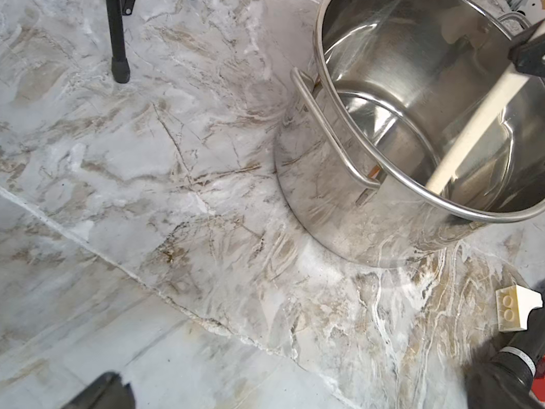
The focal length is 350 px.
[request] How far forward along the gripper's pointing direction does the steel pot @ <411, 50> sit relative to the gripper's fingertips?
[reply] 40.1 cm
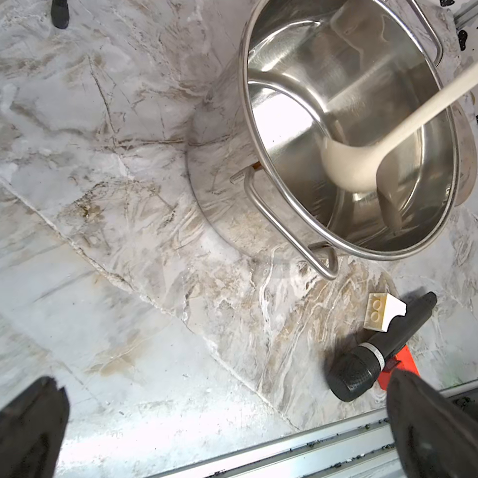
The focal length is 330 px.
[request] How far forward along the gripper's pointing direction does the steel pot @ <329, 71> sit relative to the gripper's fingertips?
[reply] 42.1 cm
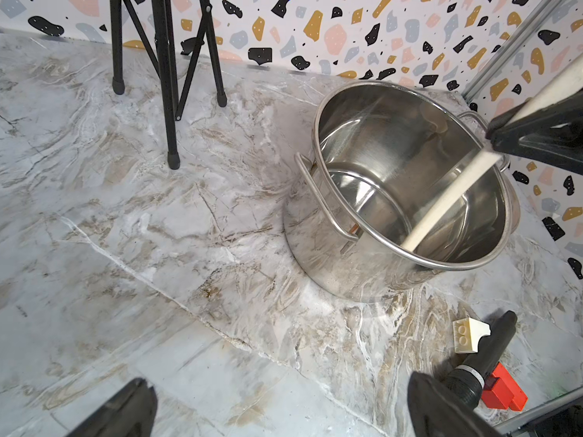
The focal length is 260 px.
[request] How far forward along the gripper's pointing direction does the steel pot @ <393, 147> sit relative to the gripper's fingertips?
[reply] 39.8 cm
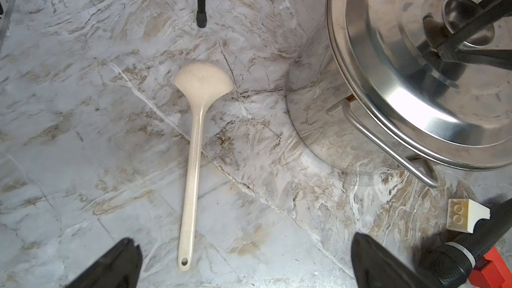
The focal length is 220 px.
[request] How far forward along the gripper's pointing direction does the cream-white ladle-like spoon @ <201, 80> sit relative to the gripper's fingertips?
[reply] 22.4 cm
